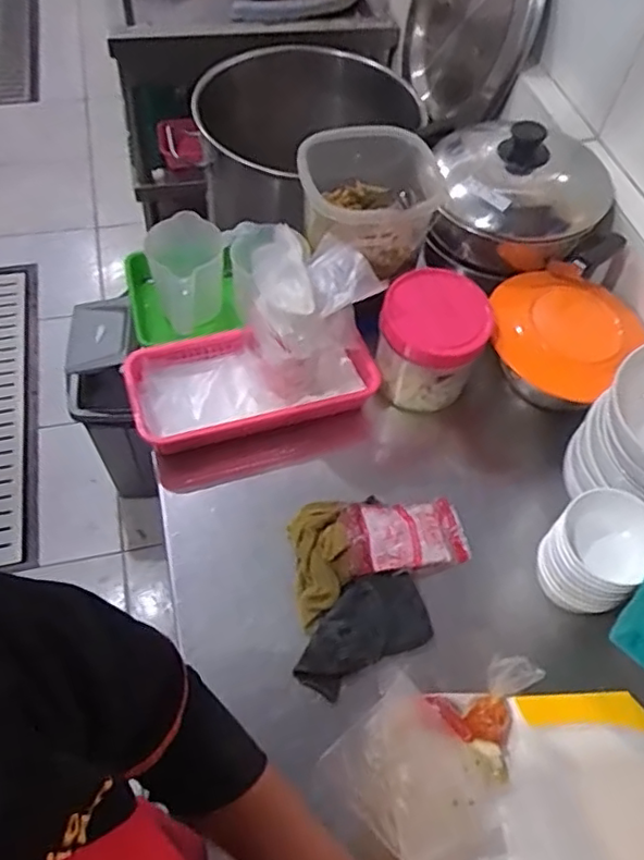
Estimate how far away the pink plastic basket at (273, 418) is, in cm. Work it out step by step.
Edge pixels: (131, 412), (372, 356)
Actual size ≈ 29.3 cm
Apparent size = √((372 − 131)² + (412 − 356)²) = 247 px
Focal length ≈ 660 px
Depth = focal length × actual size / apparent size = 660 × 29.3 / 247 = 78.3 cm
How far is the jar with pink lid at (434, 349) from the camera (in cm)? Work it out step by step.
Edge pixels: (432, 267), (432, 412)
Actual size ≈ 17.1 cm
Apparent size = 412 − 267 = 145 px
Depth = focal length × actual size / apparent size = 660 × 17.1 / 145 = 77.8 cm
